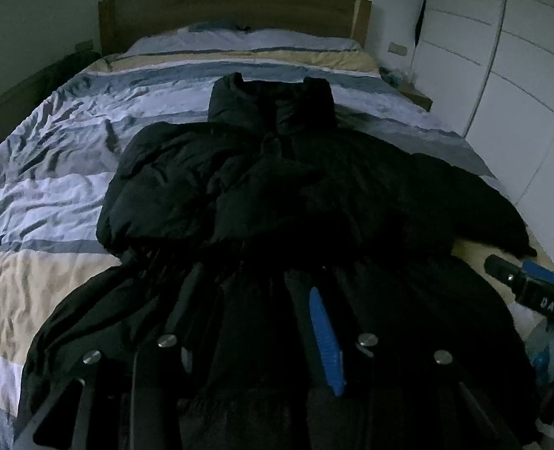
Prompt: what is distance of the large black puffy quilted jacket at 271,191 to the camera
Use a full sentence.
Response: From where the picture was taken, the large black puffy quilted jacket at 271,191 is about 27.5 centimeters away.

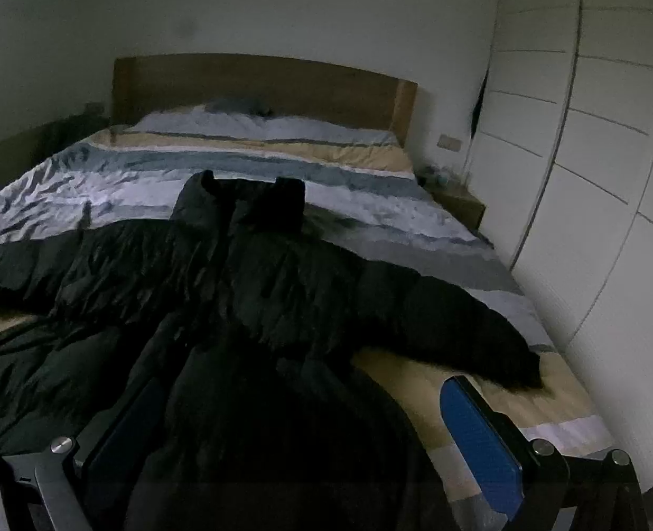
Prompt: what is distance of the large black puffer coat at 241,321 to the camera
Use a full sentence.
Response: From where the picture was taken, the large black puffer coat at 241,321 is about 38.9 centimeters away.

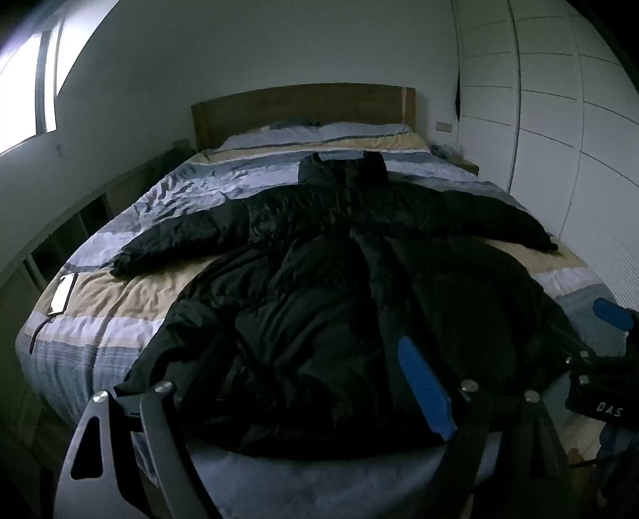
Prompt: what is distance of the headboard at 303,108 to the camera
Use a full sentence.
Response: From where the picture was taken, the headboard at 303,108 is about 166.8 centimeters away.

